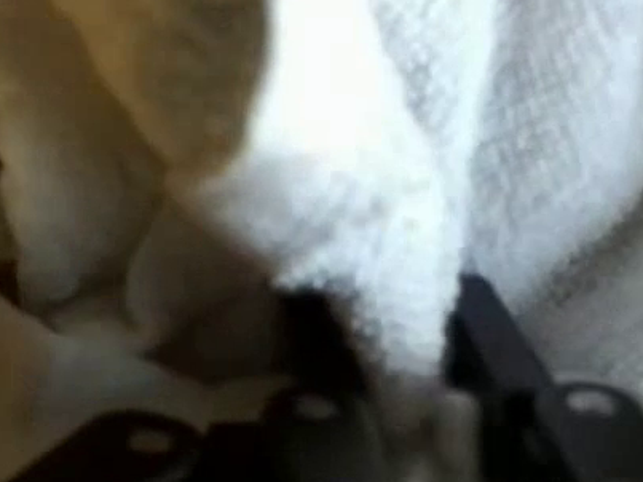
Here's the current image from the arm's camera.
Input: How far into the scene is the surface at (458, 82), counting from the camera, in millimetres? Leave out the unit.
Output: 150
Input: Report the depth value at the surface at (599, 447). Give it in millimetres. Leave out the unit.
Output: 125
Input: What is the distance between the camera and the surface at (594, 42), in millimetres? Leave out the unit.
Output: 157
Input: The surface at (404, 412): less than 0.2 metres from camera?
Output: yes
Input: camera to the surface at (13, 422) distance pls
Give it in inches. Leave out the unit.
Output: 6.0
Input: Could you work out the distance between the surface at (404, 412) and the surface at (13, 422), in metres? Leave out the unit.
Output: 0.052
